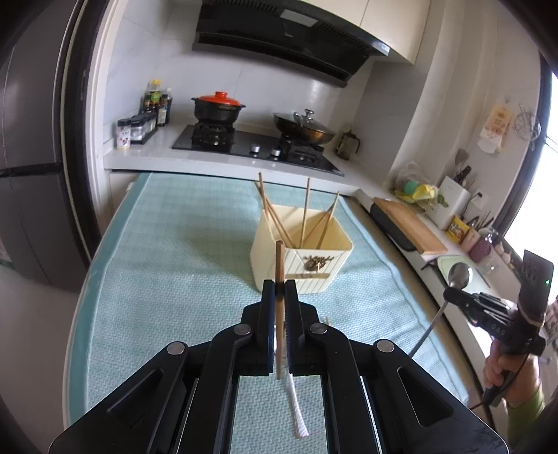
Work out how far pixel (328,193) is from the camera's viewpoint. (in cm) roughly 86.7 cm
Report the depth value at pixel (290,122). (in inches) roughly 34.0 in
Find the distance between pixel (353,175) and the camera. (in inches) roughly 40.1 in
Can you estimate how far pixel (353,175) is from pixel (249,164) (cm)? roughly 55.5 cm
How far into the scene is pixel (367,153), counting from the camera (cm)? roughly 114.9 cm
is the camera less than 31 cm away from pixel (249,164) no
